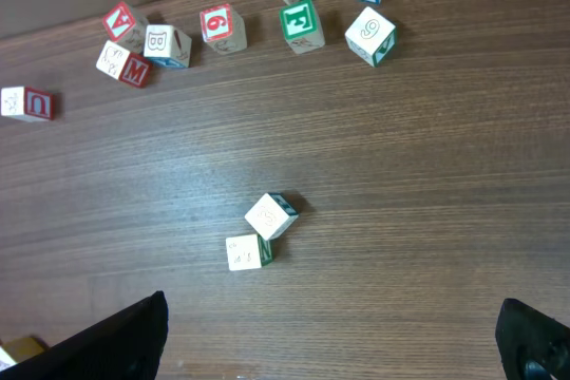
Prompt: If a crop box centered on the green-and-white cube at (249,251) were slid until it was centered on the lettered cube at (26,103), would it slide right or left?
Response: Left

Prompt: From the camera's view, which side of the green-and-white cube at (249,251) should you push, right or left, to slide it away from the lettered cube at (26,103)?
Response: Left

